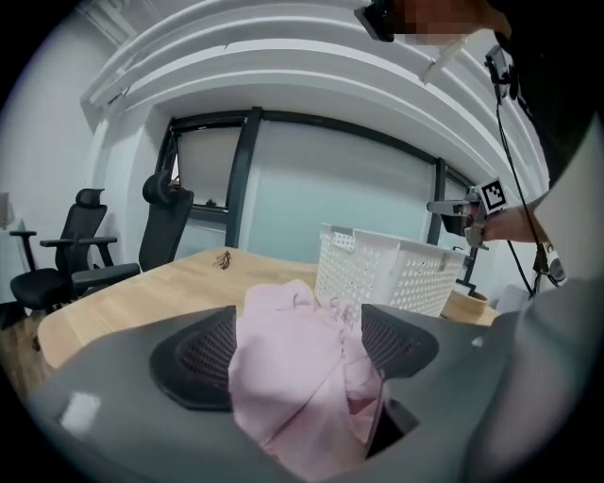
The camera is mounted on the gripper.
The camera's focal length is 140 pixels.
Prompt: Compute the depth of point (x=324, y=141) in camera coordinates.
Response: 104.3 cm

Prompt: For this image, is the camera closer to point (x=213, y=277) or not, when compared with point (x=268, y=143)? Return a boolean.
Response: true

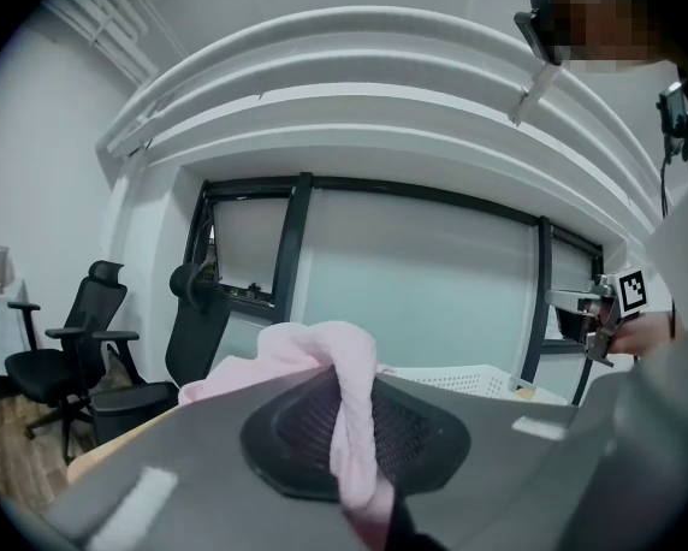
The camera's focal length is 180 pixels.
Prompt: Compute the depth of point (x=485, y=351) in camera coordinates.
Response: 97.4 cm

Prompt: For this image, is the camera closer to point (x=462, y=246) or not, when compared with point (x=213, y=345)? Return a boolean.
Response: false

